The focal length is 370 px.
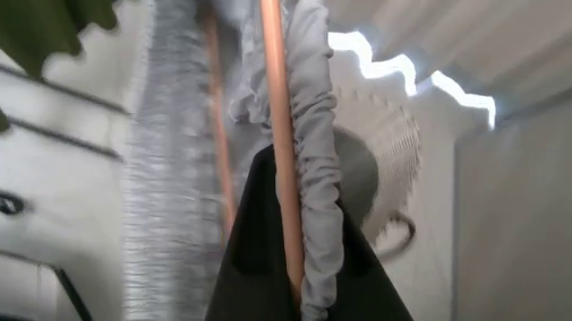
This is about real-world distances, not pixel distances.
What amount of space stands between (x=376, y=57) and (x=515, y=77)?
541 mm

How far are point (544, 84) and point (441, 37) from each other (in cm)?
46.7

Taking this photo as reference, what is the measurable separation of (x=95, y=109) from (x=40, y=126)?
15.9cm

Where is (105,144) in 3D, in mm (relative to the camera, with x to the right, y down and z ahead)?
(-530, -49, 1035)

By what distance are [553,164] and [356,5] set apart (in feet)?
2.681

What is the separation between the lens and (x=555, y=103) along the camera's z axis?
4.350 ft

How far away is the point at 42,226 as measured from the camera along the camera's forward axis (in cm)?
91.0

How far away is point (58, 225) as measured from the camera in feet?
3.036

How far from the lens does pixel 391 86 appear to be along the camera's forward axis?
1.491m

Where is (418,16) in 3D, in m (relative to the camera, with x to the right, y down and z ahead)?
(0.444, -0.487, 1.284)

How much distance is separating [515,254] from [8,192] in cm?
147.6

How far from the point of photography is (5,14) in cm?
50.9

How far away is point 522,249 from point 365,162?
1.889 feet

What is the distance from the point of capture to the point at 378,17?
4.353ft

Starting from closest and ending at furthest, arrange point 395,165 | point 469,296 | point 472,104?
point 395,165 → point 469,296 → point 472,104

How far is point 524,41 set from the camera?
131.2 cm

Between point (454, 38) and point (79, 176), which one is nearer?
point (79, 176)

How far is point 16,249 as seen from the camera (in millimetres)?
872

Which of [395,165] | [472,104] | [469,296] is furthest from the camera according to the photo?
[472,104]

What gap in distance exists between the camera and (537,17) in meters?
1.216

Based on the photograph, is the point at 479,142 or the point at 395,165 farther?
the point at 479,142

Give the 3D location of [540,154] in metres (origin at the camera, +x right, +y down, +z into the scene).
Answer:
(0.837, -0.019, 1.268)
